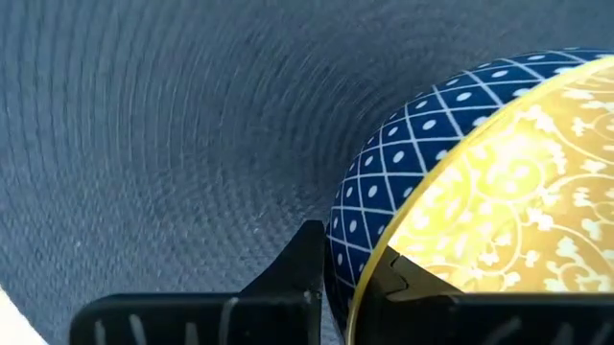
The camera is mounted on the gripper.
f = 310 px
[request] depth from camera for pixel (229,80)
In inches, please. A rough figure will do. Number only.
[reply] 5
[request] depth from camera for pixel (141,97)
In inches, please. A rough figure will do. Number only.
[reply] 5
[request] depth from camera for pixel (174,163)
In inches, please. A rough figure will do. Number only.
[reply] 5
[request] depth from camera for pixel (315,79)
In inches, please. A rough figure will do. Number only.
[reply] 5
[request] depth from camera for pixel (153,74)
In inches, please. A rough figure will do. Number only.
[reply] 5
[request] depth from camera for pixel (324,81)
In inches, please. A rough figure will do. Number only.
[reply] 5
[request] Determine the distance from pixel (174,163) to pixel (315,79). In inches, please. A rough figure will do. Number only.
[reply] 3
